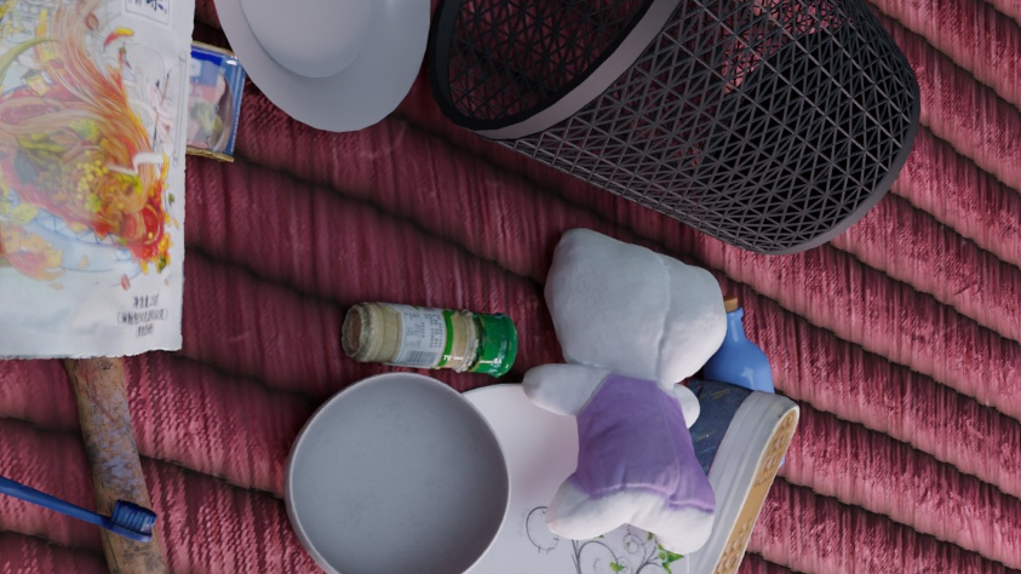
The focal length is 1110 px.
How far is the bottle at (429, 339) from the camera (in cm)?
70.4
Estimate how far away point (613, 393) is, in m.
0.677
